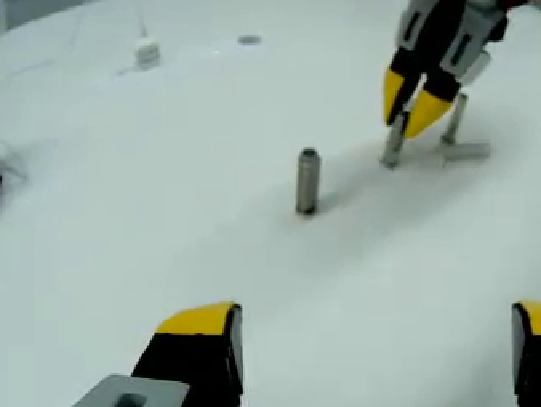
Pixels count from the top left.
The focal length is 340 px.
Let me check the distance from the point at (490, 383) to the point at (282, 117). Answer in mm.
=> It comes to 305 mm.
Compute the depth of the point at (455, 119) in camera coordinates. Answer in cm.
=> It's roughly 29.7 cm from the lens.
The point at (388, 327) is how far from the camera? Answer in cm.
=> It's roughly 19.5 cm from the lens.
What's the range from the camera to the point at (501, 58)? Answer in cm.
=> Looks like 50.5 cm.
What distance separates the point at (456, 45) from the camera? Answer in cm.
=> Around 19.9 cm.
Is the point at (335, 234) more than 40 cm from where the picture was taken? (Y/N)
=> N
